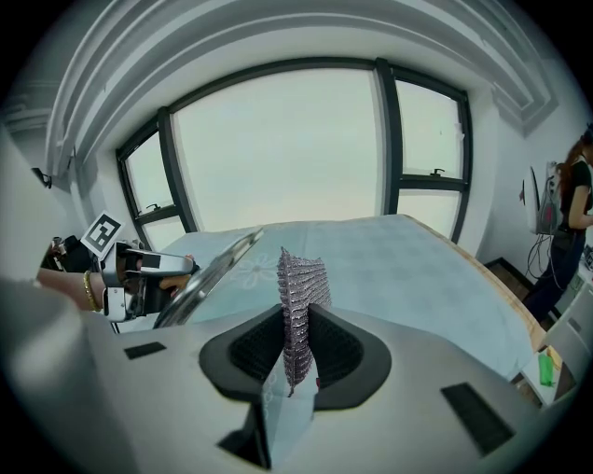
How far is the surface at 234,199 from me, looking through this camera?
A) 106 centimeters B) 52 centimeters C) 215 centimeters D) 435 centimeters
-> A)
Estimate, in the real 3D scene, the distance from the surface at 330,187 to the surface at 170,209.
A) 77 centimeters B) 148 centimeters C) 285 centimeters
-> B)
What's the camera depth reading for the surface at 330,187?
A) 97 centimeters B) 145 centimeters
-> A)
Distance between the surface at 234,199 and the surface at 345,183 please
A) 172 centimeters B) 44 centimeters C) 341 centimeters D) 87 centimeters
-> D)
